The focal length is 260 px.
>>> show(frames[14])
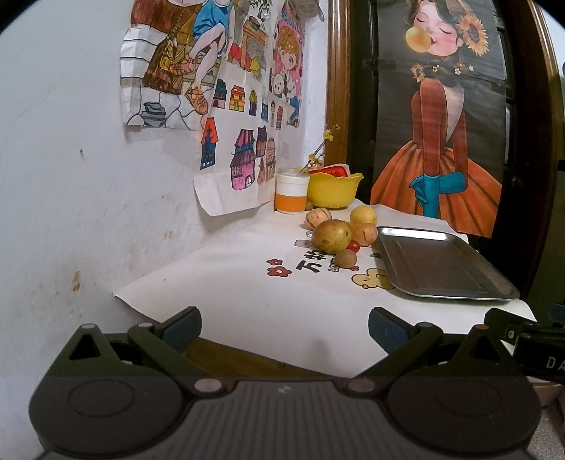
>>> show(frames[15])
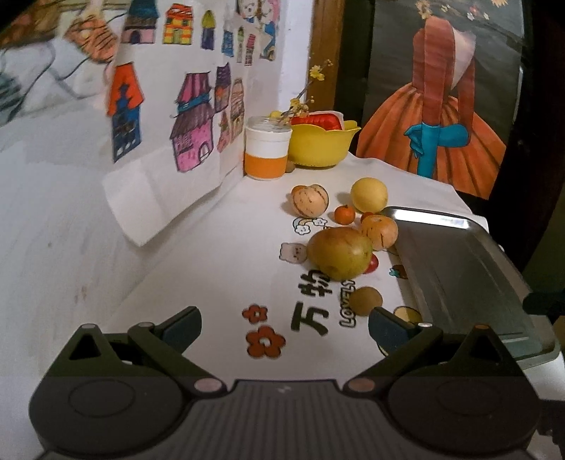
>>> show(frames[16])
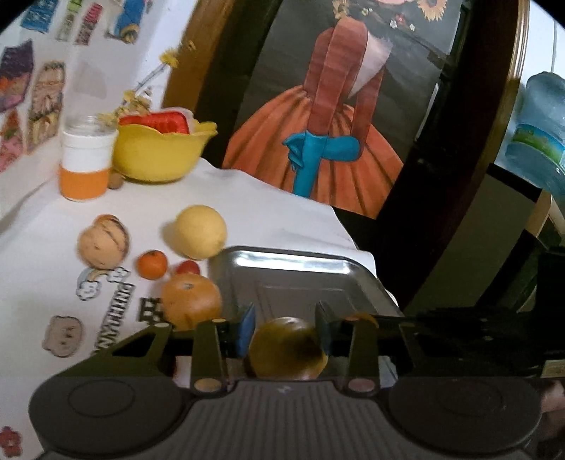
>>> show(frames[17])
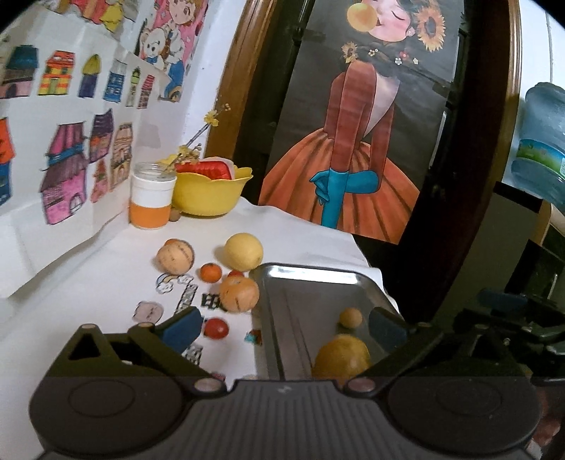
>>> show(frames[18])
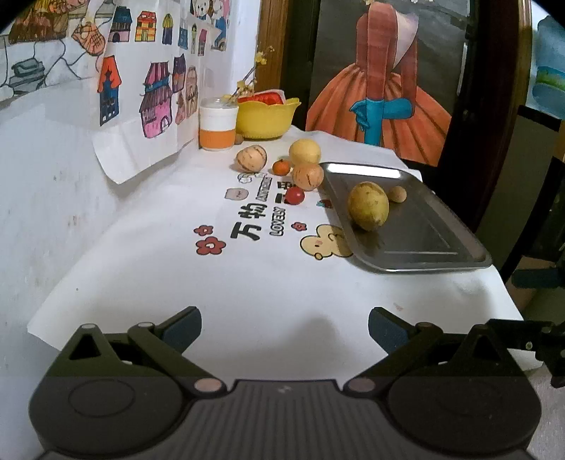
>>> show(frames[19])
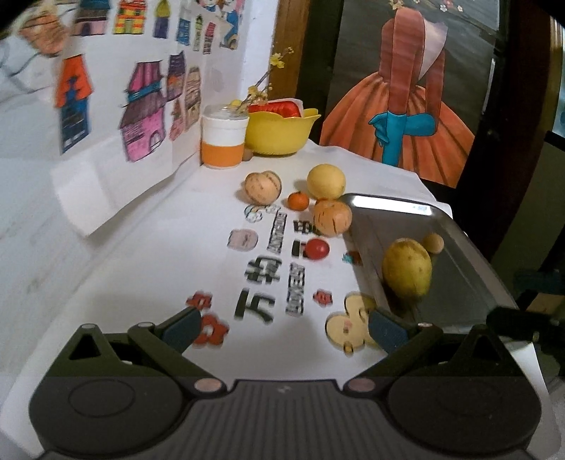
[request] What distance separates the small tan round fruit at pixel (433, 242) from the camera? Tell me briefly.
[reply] Depth: 304 mm.
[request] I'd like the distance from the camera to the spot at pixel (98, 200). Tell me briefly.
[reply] 189 mm.
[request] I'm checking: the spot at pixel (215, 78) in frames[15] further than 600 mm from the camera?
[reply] No.
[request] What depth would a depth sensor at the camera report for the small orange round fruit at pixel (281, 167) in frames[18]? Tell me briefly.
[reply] About 415 mm.
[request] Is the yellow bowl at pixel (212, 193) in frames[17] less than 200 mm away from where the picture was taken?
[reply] No.
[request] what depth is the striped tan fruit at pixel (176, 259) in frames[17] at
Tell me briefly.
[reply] About 309 mm from the camera.
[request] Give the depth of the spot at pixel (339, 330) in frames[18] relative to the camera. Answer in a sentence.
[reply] Its depth is about 187 mm.
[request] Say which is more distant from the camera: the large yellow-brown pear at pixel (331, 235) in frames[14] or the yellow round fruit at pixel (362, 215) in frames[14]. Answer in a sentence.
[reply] The yellow round fruit, it's more distant.
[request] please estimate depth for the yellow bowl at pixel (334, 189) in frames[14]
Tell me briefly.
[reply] Close to 665 mm.
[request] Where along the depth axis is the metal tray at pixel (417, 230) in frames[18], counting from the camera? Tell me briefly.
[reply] Around 324 mm.
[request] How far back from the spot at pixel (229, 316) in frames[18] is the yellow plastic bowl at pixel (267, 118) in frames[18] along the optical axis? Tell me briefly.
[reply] 349 mm, approximately.
